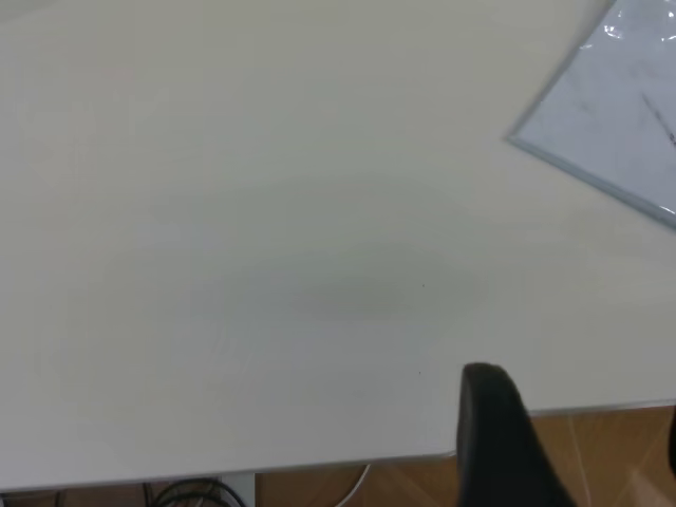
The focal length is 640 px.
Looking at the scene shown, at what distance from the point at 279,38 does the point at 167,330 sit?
29.6cm

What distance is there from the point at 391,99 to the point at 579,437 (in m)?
1.05

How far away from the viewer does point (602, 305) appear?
1.609ft

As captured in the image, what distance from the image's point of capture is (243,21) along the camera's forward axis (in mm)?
618

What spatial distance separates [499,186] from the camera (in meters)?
0.54

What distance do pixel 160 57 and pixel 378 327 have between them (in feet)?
1.08

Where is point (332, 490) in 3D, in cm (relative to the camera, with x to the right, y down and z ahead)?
(-2.5, 45.0, 127.2)

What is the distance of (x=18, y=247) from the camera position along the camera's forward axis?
20.42 inches

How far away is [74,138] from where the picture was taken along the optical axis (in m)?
0.56

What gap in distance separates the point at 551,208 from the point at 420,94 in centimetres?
15.4

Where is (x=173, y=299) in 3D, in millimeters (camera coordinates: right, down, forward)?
(-132, 29, 498)

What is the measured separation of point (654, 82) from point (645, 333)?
23.3 centimetres

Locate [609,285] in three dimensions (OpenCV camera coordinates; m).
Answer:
(0.202, 0.019, 0.497)

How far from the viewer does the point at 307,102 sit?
576mm

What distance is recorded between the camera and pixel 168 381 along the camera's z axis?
18.54 inches

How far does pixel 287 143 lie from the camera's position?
55.8 centimetres

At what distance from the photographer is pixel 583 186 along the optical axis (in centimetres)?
53.3

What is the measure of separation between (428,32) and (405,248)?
0.23 meters
